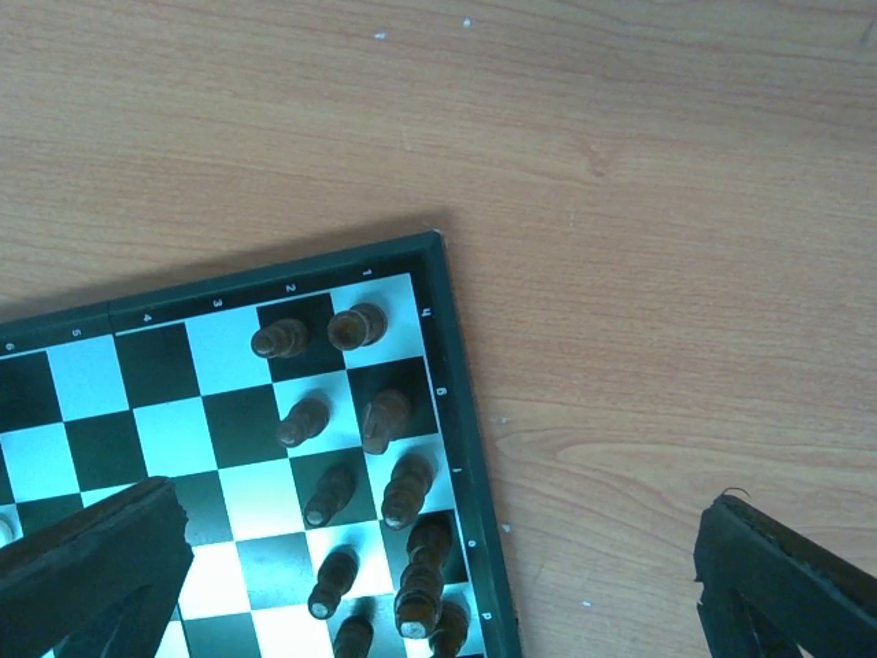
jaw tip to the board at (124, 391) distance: 18 centimetres
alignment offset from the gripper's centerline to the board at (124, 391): 14 centimetres left, then 5 centimetres down
